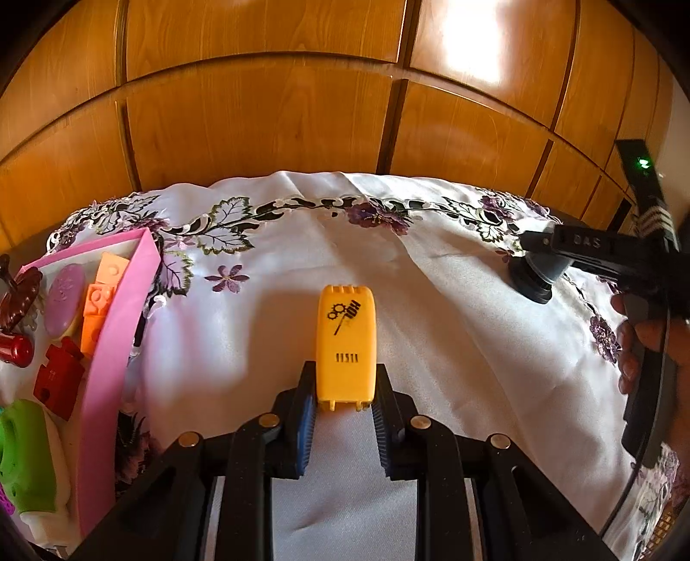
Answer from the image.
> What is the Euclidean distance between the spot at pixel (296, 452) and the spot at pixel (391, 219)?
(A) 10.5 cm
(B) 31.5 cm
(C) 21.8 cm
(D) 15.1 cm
(C)
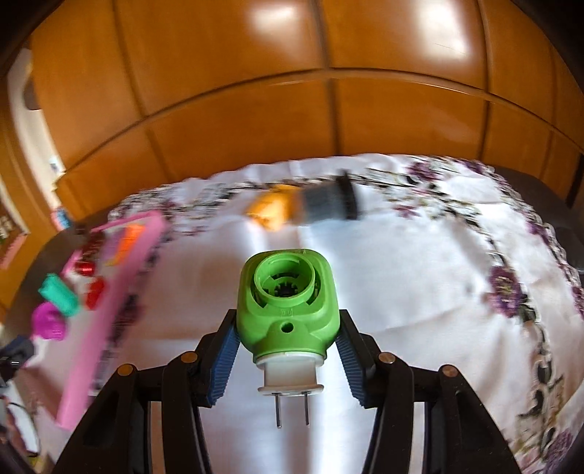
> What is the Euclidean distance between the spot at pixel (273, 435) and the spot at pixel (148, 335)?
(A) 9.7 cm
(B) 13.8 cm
(B)
